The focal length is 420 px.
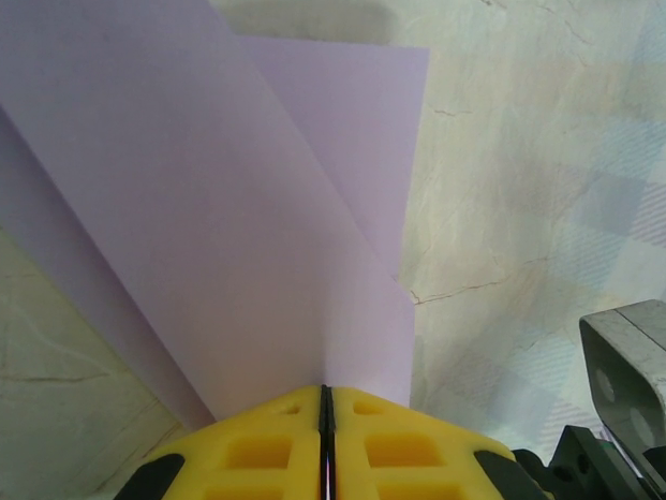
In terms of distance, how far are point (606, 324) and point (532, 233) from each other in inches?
2.07

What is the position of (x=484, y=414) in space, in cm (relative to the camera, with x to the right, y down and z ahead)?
(7.3, 7.9, 20.3)

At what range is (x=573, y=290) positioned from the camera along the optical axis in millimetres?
241

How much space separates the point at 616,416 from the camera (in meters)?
0.14

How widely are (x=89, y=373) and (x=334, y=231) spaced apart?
0.05m

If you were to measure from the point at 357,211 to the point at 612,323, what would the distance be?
0.09 m

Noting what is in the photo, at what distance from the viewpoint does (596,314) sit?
0.13 metres

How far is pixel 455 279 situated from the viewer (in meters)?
0.14

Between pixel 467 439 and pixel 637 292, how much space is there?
0.43m

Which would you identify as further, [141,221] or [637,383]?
[637,383]

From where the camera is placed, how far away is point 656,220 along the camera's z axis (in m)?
0.35

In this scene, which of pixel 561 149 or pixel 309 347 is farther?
pixel 561 149

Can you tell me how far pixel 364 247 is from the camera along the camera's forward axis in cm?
9.7

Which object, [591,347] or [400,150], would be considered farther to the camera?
[591,347]

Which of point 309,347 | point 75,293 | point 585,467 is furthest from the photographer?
point 585,467

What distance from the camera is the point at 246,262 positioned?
7.7 cm

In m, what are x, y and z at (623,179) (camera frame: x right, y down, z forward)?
(0.164, -0.040, 0.239)

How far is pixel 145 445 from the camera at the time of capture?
7.5cm

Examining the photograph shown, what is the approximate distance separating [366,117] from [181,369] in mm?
61

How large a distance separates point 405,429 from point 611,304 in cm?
33.5

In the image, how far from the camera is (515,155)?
13.8 centimetres

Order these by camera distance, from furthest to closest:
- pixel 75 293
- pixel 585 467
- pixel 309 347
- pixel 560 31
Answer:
pixel 585 467 → pixel 560 31 → pixel 309 347 → pixel 75 293

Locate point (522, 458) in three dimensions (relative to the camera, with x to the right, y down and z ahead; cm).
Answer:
(6.9, 7.6, 15.3)
